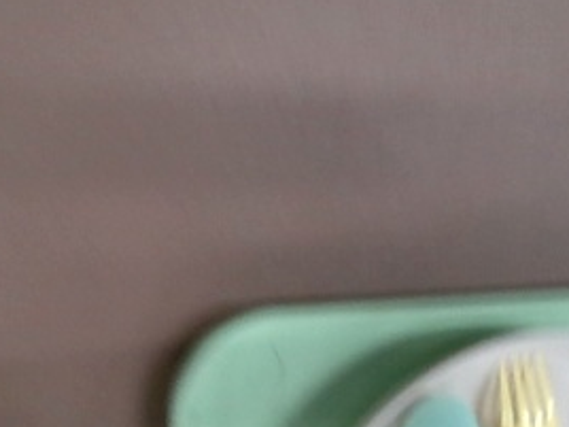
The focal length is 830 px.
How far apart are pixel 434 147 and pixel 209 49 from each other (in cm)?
9.3

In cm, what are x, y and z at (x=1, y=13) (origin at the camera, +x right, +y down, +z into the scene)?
(-8.4, -5.9, 24.3)

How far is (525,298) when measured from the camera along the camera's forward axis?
0.33 m

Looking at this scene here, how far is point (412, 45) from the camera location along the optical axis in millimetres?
299

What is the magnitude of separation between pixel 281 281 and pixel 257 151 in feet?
0.15

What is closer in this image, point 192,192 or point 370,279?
point 192,192

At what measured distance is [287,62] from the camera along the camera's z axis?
0.28 metres

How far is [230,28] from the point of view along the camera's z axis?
27.1 cm

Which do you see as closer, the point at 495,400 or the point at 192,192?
the point at 192,192

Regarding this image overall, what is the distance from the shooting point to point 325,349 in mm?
295

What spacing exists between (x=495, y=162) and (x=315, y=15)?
0.304 ft

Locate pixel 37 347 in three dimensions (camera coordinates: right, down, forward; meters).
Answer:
(-0.079, 0.043, 0.258)

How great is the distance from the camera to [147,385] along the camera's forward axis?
0.900 ft

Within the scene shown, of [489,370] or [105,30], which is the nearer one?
[105,30]

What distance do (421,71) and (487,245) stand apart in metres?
0.07

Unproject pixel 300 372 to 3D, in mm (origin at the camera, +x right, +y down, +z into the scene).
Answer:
(5, 57, 292)

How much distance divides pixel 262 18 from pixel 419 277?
11.2cm

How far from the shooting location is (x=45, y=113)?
251mm

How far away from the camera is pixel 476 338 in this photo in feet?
1.05

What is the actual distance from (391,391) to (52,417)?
0.12 meters

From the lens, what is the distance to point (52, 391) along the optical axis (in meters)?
0.26
